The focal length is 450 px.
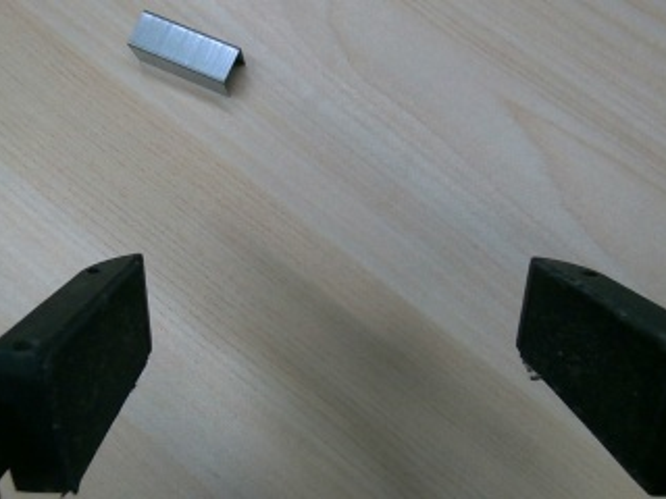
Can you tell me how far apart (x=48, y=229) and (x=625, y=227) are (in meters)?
0.178

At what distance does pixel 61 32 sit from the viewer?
145mm

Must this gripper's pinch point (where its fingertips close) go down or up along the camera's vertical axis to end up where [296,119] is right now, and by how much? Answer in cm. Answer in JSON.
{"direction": "up", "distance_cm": 5.0}

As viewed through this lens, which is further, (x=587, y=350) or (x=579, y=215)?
(x=579, y=215)

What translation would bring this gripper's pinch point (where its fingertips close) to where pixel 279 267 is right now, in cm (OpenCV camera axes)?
(-1.6, -0.3, 2.5)

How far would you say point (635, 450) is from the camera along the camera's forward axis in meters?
0.071

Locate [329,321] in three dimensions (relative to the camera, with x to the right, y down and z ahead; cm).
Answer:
(-0.1, 2.2, 13.7)

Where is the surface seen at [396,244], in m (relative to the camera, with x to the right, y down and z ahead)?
(0.019, -0.002, 0.140)

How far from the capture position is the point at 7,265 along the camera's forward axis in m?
0.135

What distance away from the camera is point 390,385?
0.135 meters

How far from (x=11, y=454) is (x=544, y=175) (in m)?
0.147

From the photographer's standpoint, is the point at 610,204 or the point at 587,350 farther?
the point at 610,204

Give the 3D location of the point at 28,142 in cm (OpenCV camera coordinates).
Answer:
(-10.1, -3.5, 14.0)

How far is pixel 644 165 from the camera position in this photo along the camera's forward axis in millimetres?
144

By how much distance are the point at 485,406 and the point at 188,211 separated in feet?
0.351

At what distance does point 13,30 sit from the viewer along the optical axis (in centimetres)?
14.4

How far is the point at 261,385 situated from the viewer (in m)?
0.134

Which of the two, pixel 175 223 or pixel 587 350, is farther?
pixel 175 223

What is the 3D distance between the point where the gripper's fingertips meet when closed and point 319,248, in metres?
0.028

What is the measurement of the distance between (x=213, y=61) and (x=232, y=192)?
4.0 centimetres

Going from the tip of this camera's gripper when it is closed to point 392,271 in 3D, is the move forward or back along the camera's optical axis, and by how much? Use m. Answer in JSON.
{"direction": "forward", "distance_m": 0.026}

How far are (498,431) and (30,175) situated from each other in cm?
16.5

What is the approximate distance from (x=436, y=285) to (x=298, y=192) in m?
0.050

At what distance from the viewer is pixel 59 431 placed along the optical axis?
0.198ft

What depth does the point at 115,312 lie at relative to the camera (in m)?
0.076
